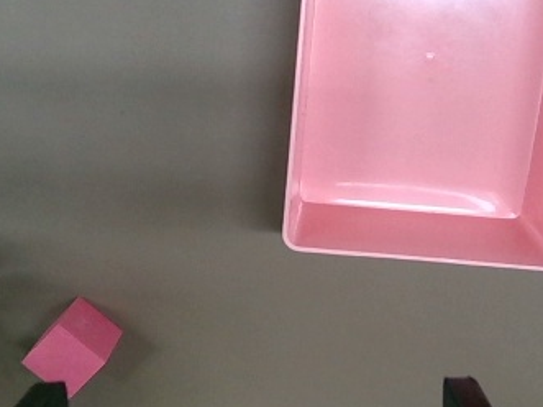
nearer to lens (the spot at pixel (396, 366) / the pink bin located at (305, 56)) = The pink bin located at (305, 56).
range to the spot at pixel (127, 266) = 26.0 inches.
direct distance the pink bin located at (305, 56)–the spot at pixel (396, 366) = 13.8 inches.
depth of the spot at pixel (494, 186) = 23.9 inches.
the spot at pixel (499, 164) depth value = 23.6 inches.
measured depth of the spot at pixel (100, 30) = 23.1 inches.
camera range to the spot at pixel (145, 324) = 26.8 inches.
depth of the spot at pixel (271, 222) = 25.0 inches.
